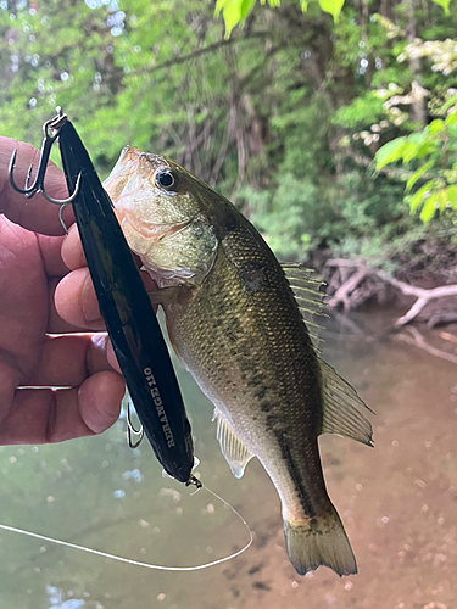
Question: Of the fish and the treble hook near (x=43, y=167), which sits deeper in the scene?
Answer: The fish sits farther back.

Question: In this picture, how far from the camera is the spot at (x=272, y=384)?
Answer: Its depth is about 0.174 metres.

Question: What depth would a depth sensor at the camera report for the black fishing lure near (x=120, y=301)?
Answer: The black fishing lure near (x=120, y=301) sits about 0.142 metres away.

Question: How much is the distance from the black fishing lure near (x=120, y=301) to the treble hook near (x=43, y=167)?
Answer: I get 0.042 metres.

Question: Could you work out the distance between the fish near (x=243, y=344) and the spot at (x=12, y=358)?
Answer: Estimated: 0.100 metres.

